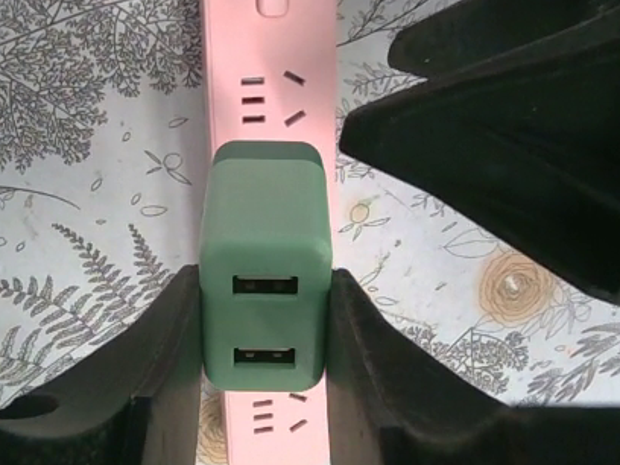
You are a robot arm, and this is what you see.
Do you know how wide the green plug is? -> approximately 2.5 centimeters
The green plug is how far from the camera? -> approximately 12.2 centimeters
how big is the green plug lengthwise -> approximately 5.6 centimeters
